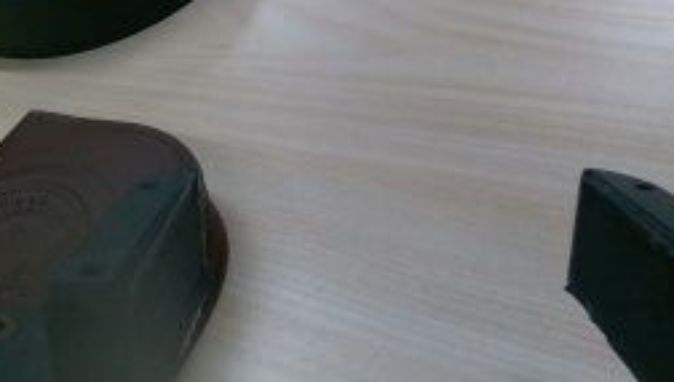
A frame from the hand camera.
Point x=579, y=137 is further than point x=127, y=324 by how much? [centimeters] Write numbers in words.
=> Eleven centimetres.
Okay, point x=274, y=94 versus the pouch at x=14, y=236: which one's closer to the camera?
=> The pouch at x=14, y=236.
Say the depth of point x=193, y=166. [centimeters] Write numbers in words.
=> Sixteen centimetres.
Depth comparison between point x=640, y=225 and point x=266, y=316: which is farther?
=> Point x=266, y=316.
